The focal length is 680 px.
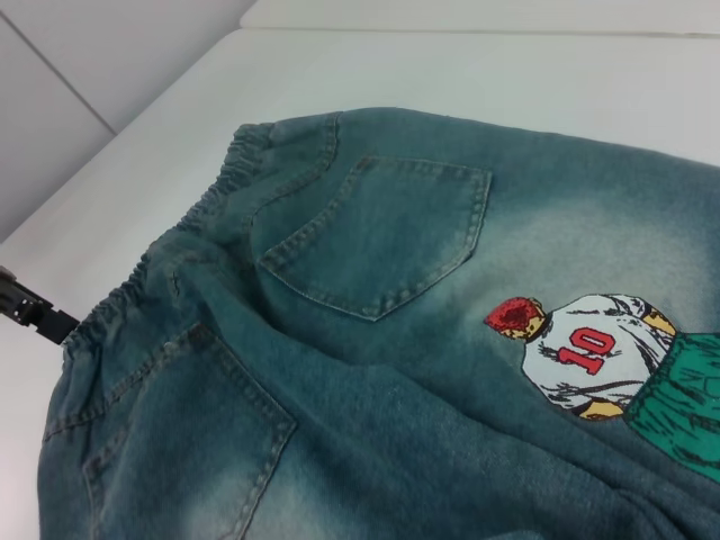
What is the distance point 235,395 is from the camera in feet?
1.304

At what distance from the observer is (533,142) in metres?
0.402

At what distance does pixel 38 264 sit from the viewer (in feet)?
2.210

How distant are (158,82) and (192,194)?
0.285 m

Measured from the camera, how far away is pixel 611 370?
0.283 metres

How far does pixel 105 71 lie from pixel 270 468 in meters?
0.597

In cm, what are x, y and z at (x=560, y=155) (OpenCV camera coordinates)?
(10.9, -6.5, 38.2)

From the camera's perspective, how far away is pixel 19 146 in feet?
2.469

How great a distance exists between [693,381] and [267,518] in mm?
198

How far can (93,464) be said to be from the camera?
42.8 cm

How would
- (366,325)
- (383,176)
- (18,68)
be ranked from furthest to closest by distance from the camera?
(18,68), (383,176), (366,325)

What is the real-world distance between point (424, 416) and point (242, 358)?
0.471 feet

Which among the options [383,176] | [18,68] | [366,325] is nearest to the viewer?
[366,325]

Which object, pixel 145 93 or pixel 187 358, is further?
pixel 145 93

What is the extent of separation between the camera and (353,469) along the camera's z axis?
0.315m

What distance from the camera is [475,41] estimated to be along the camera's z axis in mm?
523

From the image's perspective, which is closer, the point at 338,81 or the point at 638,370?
the point at 638,370

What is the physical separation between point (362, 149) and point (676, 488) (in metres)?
0.324

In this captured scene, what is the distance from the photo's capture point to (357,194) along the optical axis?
46.5 centimetres

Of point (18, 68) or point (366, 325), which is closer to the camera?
point (366, 325)

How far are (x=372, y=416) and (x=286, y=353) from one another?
7.4 cm

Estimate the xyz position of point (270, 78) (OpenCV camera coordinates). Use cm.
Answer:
(-9.6, -19.5, 68.6)

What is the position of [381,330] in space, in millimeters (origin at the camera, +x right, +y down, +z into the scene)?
(8, 31, 367)
